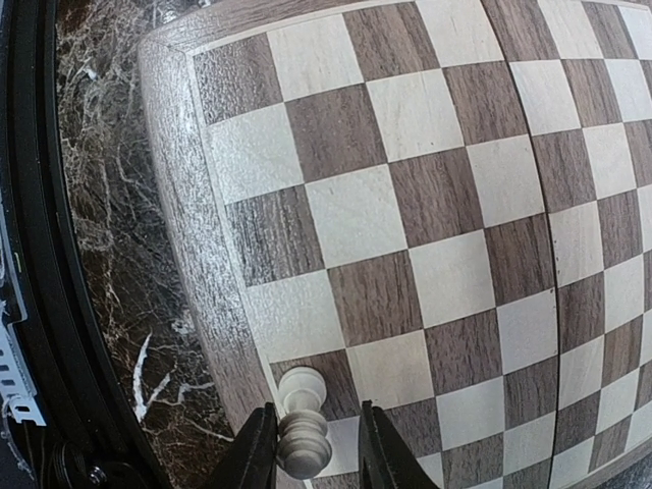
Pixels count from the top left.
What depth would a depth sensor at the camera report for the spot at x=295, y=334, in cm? Roughly 12.5 cm.
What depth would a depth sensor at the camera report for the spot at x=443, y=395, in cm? Roughly 12.4 cm.
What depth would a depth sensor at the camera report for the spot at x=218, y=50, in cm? Roughly 11.6 cm.
